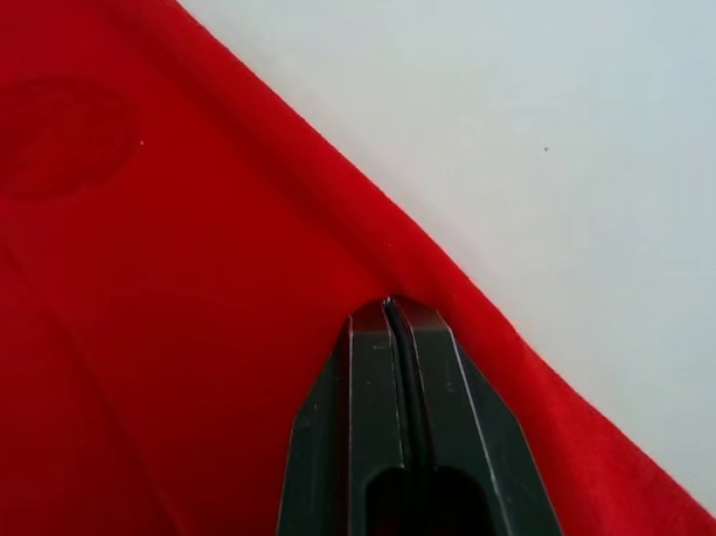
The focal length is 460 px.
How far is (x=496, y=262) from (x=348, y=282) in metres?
0.04

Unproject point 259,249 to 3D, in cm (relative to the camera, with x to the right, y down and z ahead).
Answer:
(-2.2, -0.4, 10.3)

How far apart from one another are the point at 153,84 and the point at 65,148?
2.7cm

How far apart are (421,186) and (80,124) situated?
8.7 centimetres

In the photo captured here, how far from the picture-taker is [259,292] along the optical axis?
10.1cm

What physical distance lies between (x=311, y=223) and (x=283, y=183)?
0.039 feet

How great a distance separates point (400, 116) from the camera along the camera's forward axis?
0.426 feet

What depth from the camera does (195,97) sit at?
11.6 centimetres

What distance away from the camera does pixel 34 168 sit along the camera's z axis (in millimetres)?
110

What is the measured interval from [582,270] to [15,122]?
14.3cm

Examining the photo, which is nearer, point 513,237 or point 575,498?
point 575,498

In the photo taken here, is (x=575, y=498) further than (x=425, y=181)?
No

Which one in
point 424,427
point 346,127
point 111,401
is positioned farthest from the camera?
point 346,127

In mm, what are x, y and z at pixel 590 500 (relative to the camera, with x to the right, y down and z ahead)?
(41, 41, 80)

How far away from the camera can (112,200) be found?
0.11 m

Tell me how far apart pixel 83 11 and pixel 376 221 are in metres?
0.10

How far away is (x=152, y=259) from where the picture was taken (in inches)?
4.00

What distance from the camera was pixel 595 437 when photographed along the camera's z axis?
0.278 ft

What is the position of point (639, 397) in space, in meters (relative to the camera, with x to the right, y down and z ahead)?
(0.056, 0.026, 0.089)

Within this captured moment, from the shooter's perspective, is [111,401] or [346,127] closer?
[111,401]

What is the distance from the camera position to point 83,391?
91 millimetres

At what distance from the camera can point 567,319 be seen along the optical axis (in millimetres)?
99

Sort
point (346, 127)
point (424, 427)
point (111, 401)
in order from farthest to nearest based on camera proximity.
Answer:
point (346, 127) > point (111, 401) > point (424, 427)
